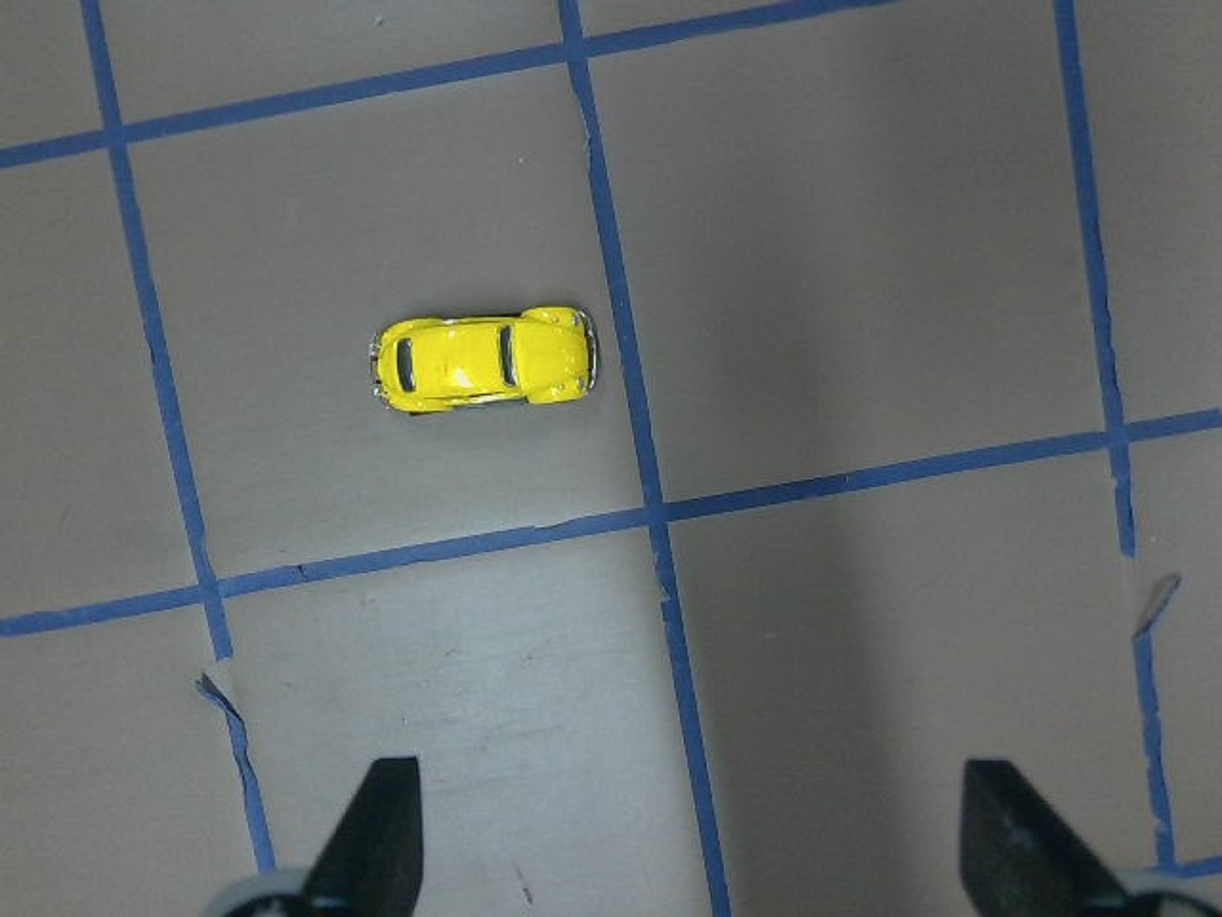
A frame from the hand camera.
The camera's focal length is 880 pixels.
how long the yellow beetle car is in cm? Leave out the unit.
11.4

What's the yellow beetle car's width in cm? Leave out the unit.
4.1

How far is the yellow beetle car from where the picture was taken in cm? Leave out the unit.
42.6

